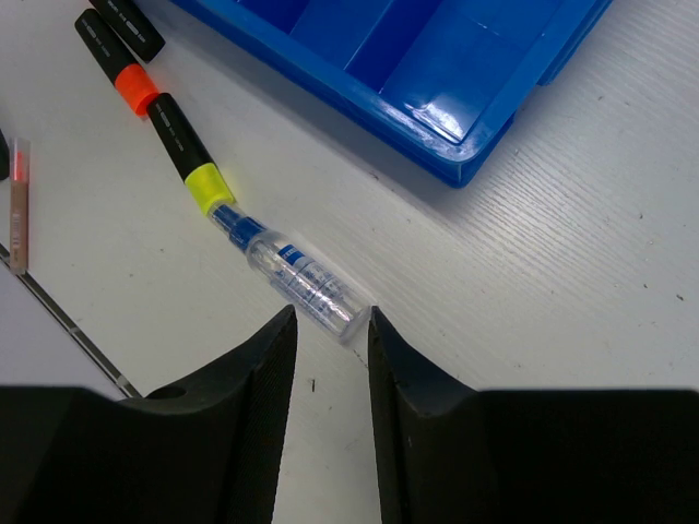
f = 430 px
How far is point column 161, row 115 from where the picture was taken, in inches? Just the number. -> 12.7
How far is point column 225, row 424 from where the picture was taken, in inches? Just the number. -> 2.6
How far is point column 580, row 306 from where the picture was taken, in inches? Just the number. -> 10.2
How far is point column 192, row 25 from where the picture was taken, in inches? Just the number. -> 13.1
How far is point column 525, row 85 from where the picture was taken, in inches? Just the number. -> 7.5
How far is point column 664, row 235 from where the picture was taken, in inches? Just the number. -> 9.7
